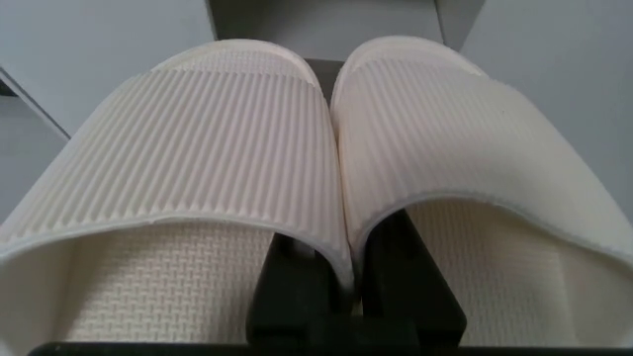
depth from camera for point [194, 24]
about 311 mm

I'd like the distance from the camera to point [197, 23].
about 310 mm

Guess how far point [56, 104] is from the lens.
about 414 mm

